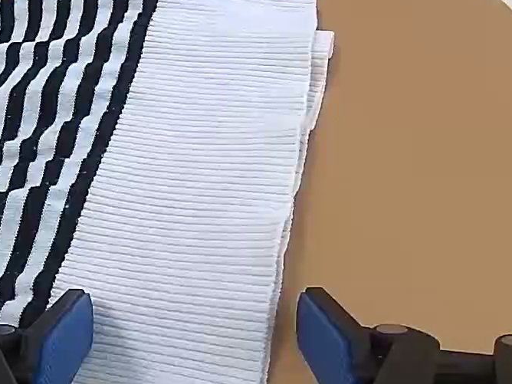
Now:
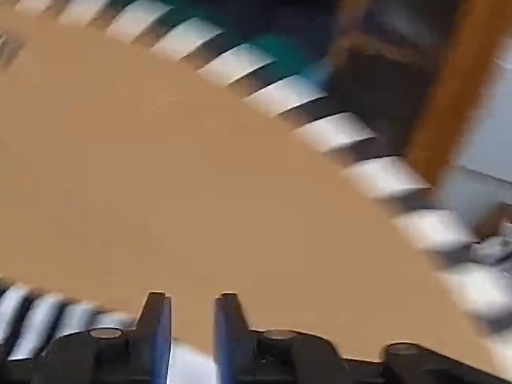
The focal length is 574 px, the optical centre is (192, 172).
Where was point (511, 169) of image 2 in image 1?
out of view
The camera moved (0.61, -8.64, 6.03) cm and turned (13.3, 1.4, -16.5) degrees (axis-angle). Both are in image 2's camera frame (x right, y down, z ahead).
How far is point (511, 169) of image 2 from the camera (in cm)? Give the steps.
Match in image 1: out of view, so can't triangulate
Depth by eye: about 81.3 cm
